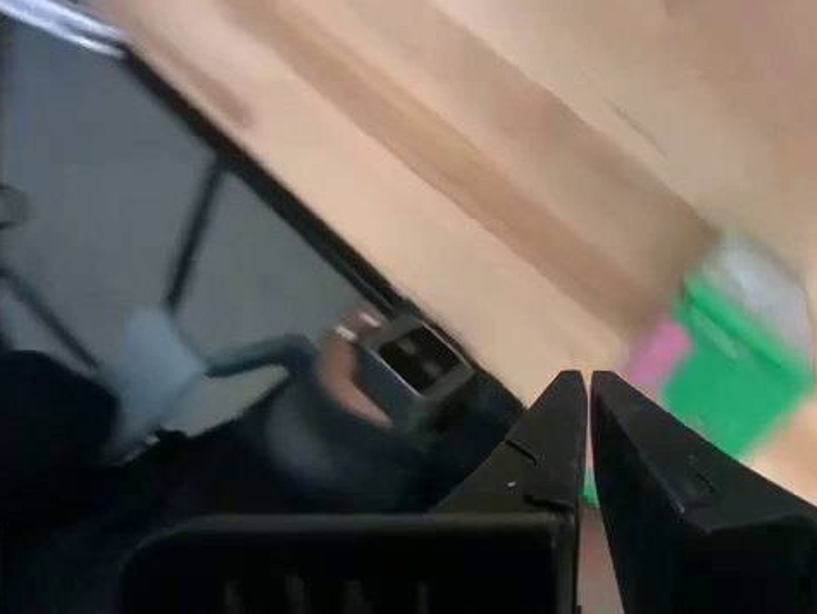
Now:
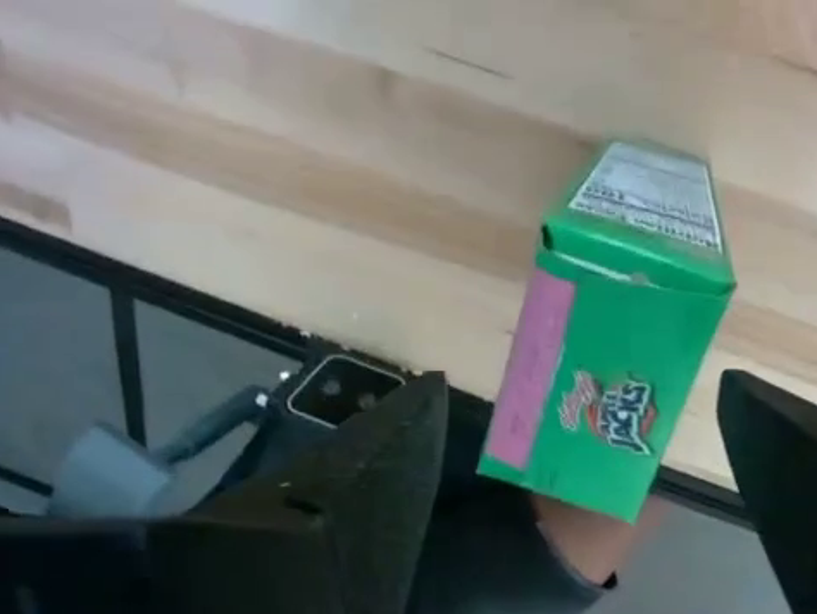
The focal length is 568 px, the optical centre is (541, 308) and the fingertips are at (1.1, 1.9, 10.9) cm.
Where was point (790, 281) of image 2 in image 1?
out of view
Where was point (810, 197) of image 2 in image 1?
out of view
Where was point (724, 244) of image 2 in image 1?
[814, 363]
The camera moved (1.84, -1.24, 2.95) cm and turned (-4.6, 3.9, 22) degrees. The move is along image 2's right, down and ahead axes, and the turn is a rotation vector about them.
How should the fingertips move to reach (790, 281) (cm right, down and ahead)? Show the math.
In image 1: out of view, so can't triangulate
Depth ≈ 22.9 cm
Right of the camera = (x − centre x) × depth / focal length = (790 − 541) × 22.9 / 568 = 10.0 cm
Down from the camera = (y − centre y) × depth / focal length = (281 − 308) × 22.9 / 568 = -1.1 cm
Offset = (right, down, depth) − fingertips = (10.0, -1.1, 22.9) − (1.1, 1.9, 10.9) = (8.9, -3.0, 12.0) cm
If I closed now, would that point be between the fingertips? no
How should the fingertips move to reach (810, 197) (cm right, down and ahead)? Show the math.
In image 1: out of view, so can't triangulate
Depth ≈ 21.3 cm
Right of the camera = (x − centre x) × depth / focal length = (810 − 541) × 21.3 / 568 = 10.1 cm
Down from the camera = (y − centre y) × depth / focal length = (197 − 308) × 21.3 / 568 = -4.2 cm
Offset = (right, down, depth) − fingertips = (10.1, -4.2, 21.3) − (1.1, 1.9, 10.9) = (9.0, -6.1, 10.4) cm
If I closed now, would that point be between the fingertips? no
